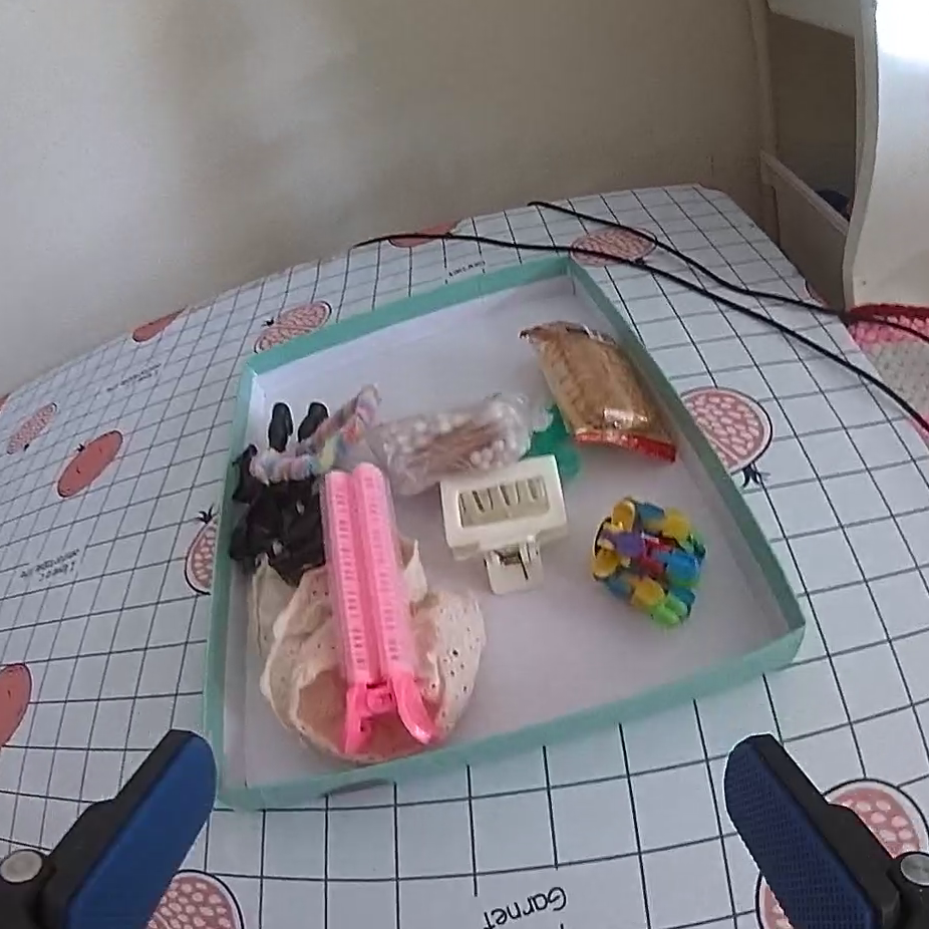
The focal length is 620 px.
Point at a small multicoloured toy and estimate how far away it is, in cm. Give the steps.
Position in the image: (645, 547)
Edge pixels: (635, 607), (660, 508)
Apparent span = √((660 - 635)² + (607 - 508)²) = 102 px
Actual span ≈ 3.9 cm
Depth = focal length × actual span / apparent span = 620 × 3.9 / 102 = 23.7 cm
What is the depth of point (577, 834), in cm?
20.0
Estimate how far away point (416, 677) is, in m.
0.226
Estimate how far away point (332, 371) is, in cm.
39.6
